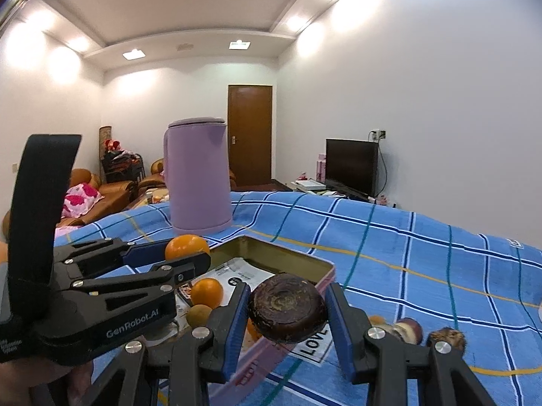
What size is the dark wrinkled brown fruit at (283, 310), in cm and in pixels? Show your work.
True size ≈ 3.7 cm
Opposite edges: (254, 327), (318, 291)
Size in pixels = sqrt((318 - 254)^2 + (327 - 291)^2) = 73 px
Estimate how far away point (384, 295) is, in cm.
26.7
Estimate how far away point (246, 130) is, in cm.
411.2
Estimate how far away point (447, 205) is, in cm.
120.5
